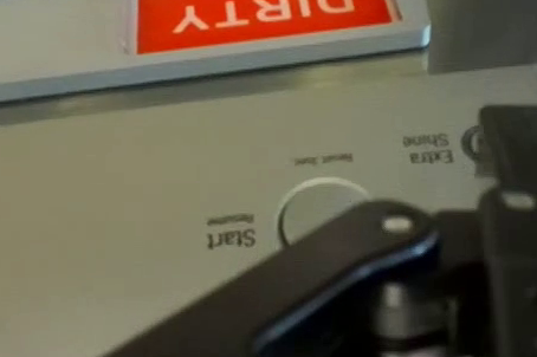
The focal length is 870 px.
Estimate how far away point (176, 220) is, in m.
0.200
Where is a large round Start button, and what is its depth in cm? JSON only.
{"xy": [322, 195], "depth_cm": 20.2}
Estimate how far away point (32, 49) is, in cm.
24.8
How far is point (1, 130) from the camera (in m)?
0.223
